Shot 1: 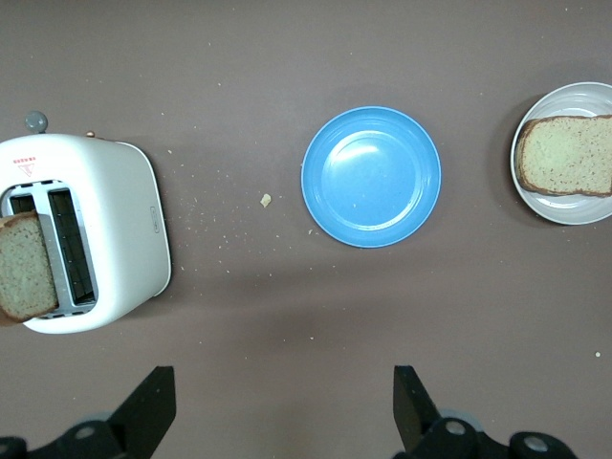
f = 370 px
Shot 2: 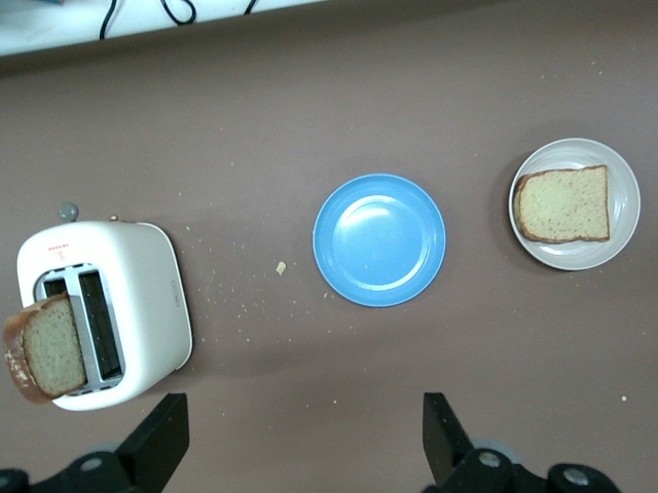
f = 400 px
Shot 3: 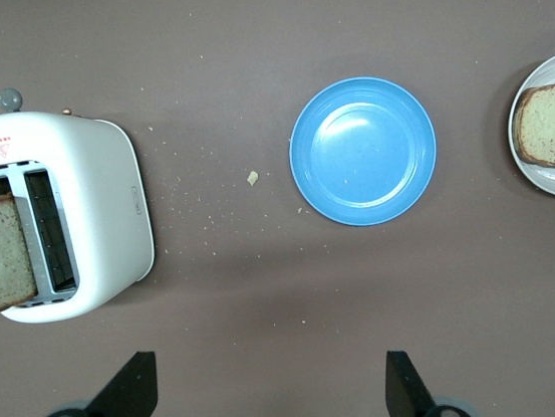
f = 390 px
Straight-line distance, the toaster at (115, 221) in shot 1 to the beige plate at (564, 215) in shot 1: 612 mm.
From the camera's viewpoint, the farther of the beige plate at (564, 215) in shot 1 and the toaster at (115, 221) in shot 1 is the beige plate.
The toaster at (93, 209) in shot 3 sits 421 mm from the camera.
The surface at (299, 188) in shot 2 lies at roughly 620 mm from the camera.
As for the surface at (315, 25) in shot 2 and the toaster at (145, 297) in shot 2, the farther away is the surface at (315, 25) in shot 2.
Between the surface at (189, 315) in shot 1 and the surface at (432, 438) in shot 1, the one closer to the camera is the surface at (432, 438) in shot 1.
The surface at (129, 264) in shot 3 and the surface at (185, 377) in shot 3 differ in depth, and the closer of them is the surface at (129, 264) in shot 3.
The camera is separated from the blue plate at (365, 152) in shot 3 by 536 mm.
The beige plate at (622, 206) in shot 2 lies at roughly 607 mm from the camera.
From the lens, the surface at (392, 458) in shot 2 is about 624 mm away.
